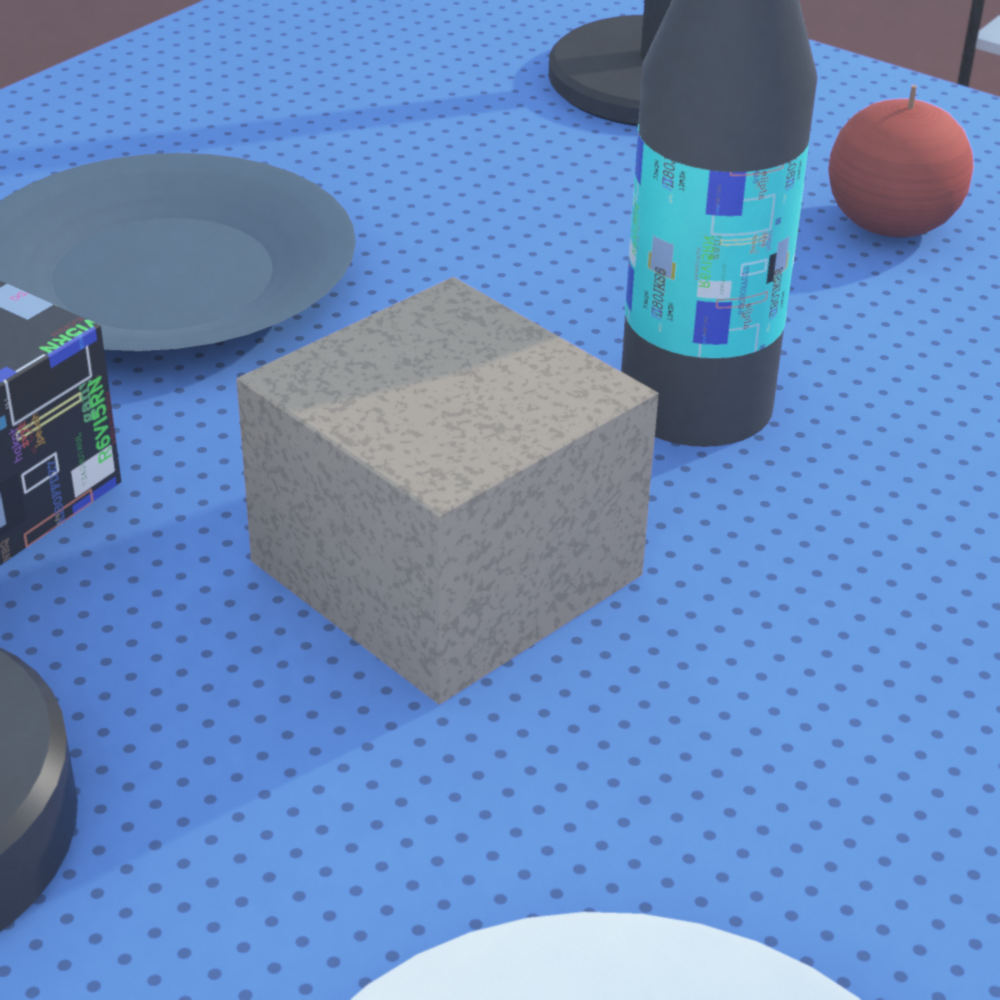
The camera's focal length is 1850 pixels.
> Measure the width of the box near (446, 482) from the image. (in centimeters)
It's about 13.4cm across.
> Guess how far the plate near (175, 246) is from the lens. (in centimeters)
Somewhere near 79.9cm.
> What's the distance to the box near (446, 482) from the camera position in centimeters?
54.9cm, roughly.
